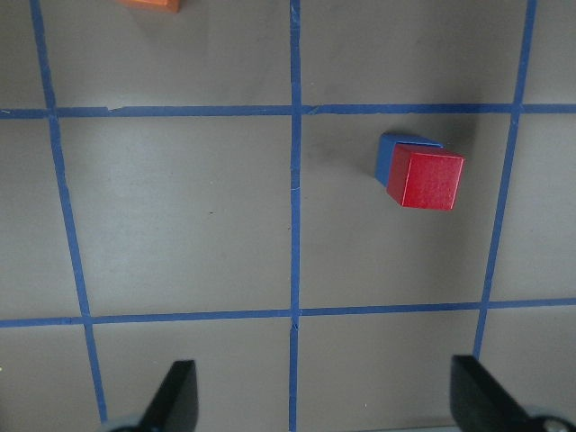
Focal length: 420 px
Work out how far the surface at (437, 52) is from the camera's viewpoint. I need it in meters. 0.425 meters
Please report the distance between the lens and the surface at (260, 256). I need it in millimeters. 481 millimeters
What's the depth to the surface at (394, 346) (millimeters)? 534 millimeters
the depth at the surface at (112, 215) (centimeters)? 45.3 centimeters
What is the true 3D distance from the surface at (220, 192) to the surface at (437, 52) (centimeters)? 26.9 centimeters
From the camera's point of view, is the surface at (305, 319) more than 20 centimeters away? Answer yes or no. yes
